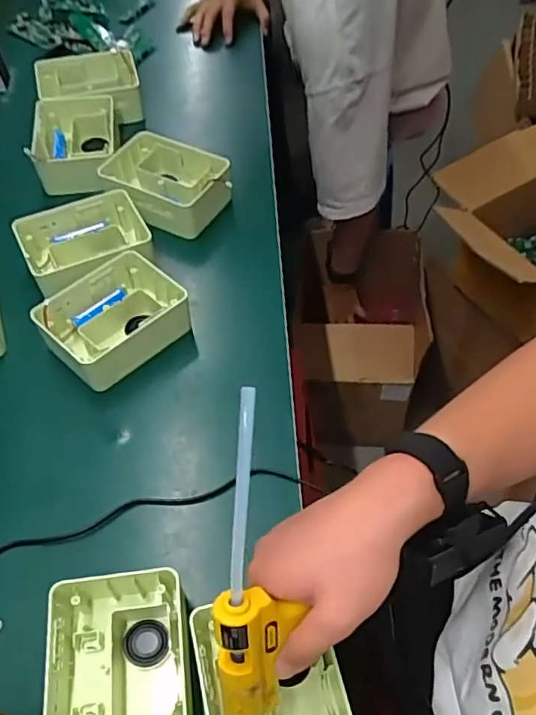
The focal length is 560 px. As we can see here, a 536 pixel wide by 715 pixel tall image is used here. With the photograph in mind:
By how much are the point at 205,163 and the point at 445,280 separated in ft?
2.252

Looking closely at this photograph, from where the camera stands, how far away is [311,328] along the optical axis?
1259 millimetres

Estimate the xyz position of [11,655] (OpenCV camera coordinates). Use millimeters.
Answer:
(-223, 262, 440)

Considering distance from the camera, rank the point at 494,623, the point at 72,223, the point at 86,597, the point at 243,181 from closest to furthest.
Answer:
the point at 494,623
the point at 86,597
the point at 72,223
the point at 243,181

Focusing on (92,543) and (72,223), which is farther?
(72,223)

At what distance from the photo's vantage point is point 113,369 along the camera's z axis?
608mm

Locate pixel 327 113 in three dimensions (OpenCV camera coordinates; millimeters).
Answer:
(92, -346, 985)

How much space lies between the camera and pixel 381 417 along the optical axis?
1246mm

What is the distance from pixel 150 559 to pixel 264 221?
529mm

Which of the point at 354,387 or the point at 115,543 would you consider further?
the point at 354,387

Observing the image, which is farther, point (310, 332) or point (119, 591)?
point (310, 332)

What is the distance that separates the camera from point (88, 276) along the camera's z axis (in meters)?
0.670

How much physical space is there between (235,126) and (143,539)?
691 millimetres

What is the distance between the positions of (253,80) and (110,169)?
0.352m

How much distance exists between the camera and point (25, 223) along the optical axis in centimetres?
72.6

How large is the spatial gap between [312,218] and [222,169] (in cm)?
74.6

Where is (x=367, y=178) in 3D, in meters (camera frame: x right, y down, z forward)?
(0.176, -0.284, 1.098)

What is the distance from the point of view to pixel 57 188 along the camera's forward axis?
0.818m

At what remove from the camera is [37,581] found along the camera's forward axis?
1.558 feet

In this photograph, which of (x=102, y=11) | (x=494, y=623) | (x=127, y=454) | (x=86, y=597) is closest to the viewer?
(x=494, y=623)

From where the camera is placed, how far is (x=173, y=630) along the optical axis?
42.5 cm

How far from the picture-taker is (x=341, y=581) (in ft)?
1.052

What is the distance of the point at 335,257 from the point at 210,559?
0.897 m
